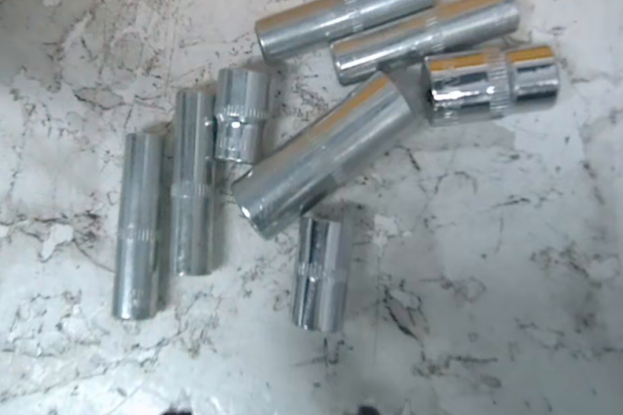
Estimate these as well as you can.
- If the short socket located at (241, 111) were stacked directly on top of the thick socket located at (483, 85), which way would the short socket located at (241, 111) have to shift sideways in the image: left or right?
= right
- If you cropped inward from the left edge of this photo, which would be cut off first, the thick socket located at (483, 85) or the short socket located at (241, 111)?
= the short socket
